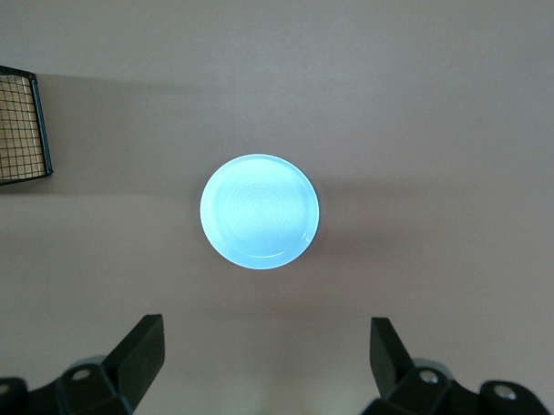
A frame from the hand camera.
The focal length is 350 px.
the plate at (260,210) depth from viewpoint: 22.3 inches
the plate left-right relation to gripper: left
